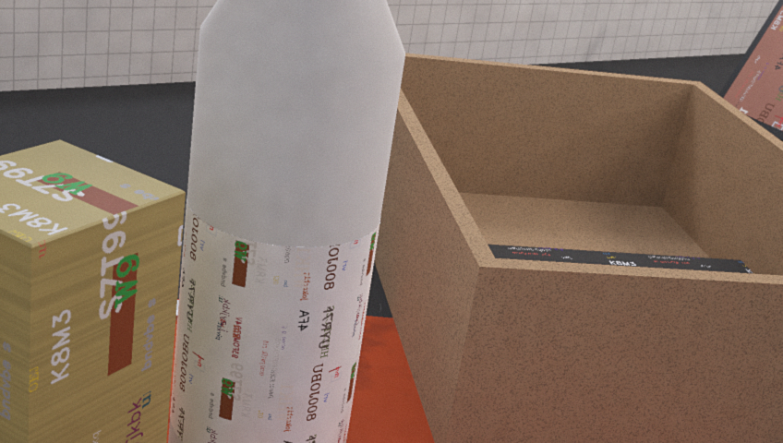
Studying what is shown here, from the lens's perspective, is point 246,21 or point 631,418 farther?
point 631,418

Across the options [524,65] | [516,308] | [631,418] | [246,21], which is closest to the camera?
[246,21]

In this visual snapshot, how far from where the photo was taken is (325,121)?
17.55 inches

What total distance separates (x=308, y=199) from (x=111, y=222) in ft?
0.30

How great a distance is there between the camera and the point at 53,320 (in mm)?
387

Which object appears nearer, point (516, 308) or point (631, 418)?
point (516, 308)

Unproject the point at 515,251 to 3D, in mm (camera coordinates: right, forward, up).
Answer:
(85, 760, -21)

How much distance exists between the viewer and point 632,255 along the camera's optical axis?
78.3cm

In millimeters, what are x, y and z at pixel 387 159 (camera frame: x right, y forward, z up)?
(-2, 485, 27)

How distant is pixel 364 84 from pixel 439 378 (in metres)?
0.23

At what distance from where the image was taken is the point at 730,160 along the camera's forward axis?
2.938ft

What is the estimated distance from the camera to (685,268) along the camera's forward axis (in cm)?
77.7

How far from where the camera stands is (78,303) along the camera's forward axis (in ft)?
1.30

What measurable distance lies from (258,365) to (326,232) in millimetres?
69

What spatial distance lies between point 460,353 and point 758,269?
0.36 meters

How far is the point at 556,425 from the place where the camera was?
60.8 cm

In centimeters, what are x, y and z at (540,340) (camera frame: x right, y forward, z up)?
(7.8, 58.3, -6.2)

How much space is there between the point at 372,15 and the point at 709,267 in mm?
423

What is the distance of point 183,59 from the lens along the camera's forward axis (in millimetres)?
1148

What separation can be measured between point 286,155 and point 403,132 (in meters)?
0.31

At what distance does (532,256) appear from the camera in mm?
757

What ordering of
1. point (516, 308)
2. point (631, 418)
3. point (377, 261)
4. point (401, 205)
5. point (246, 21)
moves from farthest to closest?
1. point (377, 261)
2. point (401, 205)
3. point (631, 418)
4. point (516, 308)
5. point (246, 21)
